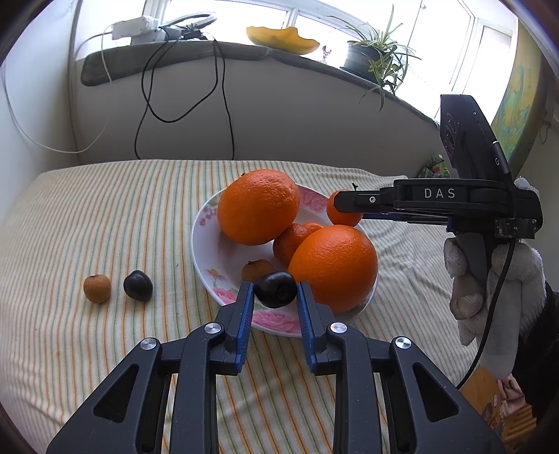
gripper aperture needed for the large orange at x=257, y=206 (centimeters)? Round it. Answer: Just about 7 cm.
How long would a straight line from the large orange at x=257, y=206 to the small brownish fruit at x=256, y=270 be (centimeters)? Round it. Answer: Close to 5 cm.
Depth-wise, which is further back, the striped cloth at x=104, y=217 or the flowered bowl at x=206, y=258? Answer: The striped cloth is deeper.
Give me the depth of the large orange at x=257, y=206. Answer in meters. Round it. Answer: Roughly 0.15 m.
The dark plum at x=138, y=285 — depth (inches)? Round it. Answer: 6 in, roughly.
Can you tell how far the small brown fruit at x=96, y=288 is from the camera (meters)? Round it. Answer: It's roughly 0.13 m from the lens.
